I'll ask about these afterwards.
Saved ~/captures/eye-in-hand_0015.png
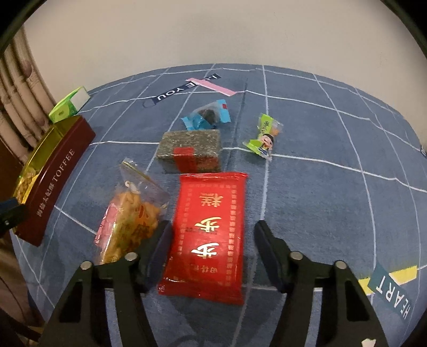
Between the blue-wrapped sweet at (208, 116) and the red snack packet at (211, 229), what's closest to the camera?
the red snack packet

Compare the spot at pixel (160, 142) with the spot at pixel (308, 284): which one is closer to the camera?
the spot at pixel (308, 284)

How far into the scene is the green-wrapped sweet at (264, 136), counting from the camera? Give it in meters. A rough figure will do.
0.15 metres

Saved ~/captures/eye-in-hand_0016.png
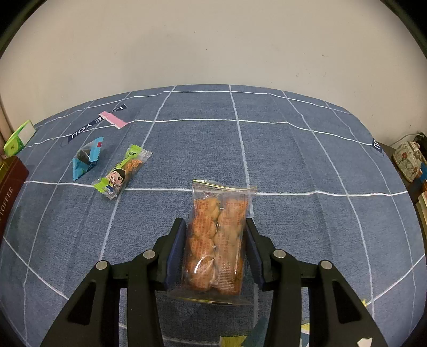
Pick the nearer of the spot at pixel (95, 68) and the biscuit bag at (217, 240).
the biscuit bag at (217, 240)

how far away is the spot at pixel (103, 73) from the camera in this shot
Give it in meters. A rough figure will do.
0.29 metres

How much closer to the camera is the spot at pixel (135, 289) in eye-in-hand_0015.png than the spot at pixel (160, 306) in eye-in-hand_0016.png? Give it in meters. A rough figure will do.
0.03 metres

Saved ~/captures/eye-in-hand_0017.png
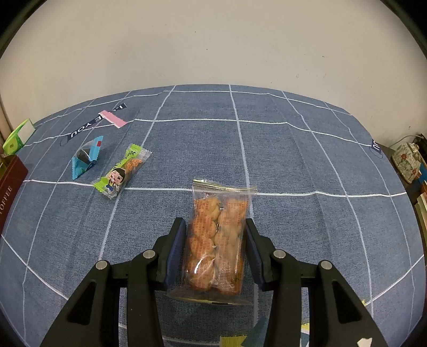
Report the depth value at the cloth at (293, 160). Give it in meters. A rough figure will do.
0.18 metres

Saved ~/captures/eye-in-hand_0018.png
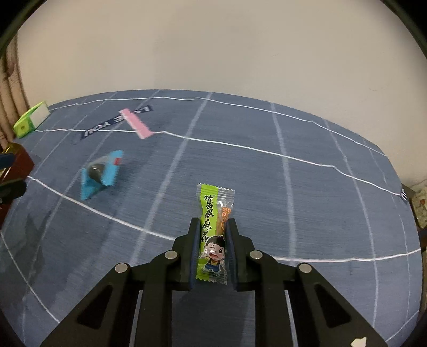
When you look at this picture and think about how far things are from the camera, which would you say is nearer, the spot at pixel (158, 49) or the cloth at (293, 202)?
the cloth at (293, 202)

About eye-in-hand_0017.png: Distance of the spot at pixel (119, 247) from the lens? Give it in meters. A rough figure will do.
0.11 metres

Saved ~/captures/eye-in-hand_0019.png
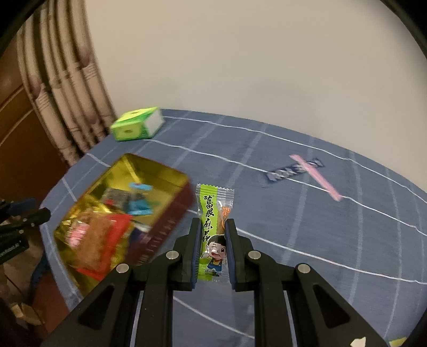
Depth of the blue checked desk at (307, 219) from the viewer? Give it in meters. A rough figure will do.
0.21 metres

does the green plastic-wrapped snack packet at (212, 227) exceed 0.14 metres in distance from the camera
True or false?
false

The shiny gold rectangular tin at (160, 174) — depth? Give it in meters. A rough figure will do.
0.29 metres

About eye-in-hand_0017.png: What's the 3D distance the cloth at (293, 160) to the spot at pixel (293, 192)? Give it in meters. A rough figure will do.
0.05 metres

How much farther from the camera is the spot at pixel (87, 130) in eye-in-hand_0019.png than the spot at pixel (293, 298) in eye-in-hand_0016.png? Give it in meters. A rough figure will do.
0.65 metres

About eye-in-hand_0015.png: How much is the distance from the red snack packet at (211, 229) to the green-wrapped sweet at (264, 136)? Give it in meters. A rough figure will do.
0.10 metres

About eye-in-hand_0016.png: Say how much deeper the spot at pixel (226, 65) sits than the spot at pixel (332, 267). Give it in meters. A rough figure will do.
0.24 metres

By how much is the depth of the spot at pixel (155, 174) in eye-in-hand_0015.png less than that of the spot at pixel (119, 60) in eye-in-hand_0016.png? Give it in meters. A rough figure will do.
0.11 metres

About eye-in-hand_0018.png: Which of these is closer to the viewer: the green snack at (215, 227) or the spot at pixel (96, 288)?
the spot at pixel (96, 288)

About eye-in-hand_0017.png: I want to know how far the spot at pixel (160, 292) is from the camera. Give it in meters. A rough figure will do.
0.09 metres

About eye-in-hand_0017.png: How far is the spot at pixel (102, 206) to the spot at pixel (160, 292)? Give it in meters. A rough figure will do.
0.10 metres

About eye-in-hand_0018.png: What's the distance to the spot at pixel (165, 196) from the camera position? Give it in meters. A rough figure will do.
0.15 metres

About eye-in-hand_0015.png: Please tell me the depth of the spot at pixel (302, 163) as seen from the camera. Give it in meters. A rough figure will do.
0.15 metres

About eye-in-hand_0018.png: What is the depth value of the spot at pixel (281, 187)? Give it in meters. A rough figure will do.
0.16 metres

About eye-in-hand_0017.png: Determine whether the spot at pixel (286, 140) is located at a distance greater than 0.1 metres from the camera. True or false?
true

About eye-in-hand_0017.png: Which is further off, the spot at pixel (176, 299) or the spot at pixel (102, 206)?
the spot at pixel (102, 206)

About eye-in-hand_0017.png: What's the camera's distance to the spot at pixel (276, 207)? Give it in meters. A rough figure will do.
0.14 metres

